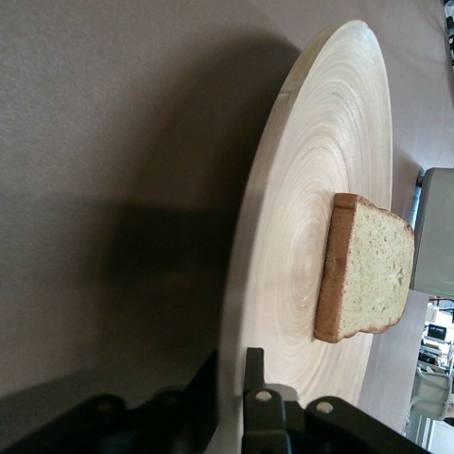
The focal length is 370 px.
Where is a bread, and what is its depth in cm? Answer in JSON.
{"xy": [364, 288], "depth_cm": 29.0}
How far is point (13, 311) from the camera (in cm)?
11.2
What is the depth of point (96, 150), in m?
0.13
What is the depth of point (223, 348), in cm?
12.9
